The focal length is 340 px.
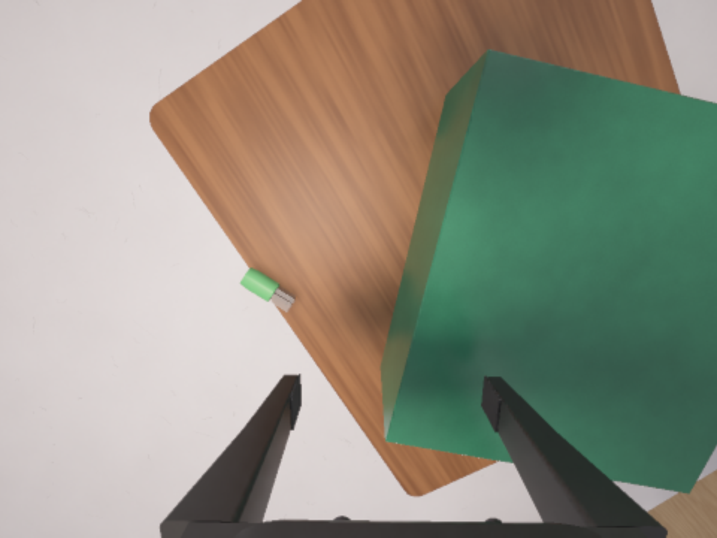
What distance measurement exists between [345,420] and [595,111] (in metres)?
0.260

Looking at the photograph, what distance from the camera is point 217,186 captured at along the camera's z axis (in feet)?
0.760

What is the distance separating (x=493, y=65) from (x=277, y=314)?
20.3 cm

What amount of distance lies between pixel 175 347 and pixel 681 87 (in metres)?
0.391

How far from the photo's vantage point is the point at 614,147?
14.4cm

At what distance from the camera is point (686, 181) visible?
0.482 ft

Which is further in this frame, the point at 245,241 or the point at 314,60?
the point at 245,241

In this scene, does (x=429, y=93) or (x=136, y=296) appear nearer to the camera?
(x=429, y=93)

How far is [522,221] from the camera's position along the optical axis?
0.154 metres

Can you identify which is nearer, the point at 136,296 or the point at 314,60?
the point at 314,60

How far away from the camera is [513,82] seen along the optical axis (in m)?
0.139

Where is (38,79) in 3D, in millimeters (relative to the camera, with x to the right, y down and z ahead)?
(-201, -118, 219)

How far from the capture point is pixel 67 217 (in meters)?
0.241

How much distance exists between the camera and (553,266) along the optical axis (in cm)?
15.9

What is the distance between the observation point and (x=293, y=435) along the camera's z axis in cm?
28.3

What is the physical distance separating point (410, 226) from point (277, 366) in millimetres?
149

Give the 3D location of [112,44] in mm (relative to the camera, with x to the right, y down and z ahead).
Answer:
(-150, -138, 212)
